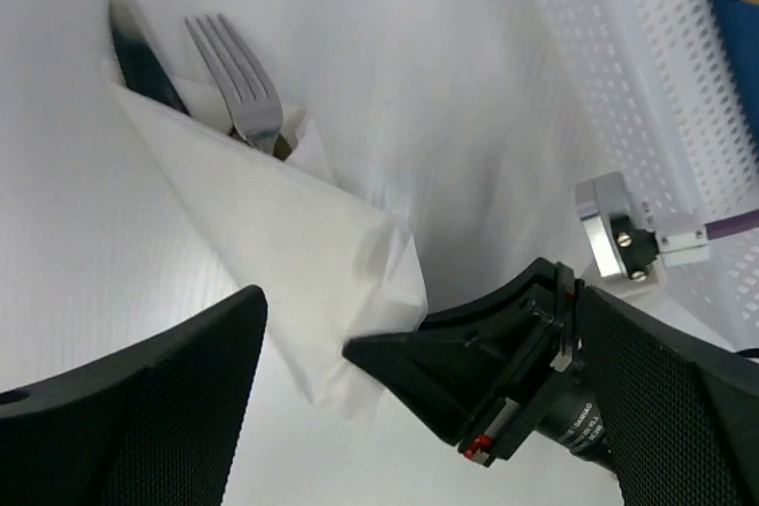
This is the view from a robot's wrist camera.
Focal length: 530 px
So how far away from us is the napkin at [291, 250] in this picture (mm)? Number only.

291

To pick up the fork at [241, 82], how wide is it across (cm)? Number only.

2.4

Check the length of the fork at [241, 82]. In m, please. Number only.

0.070

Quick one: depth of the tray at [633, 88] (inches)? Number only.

10.7

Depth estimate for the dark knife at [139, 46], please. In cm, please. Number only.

24.5

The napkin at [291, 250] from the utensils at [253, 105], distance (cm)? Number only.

7.9

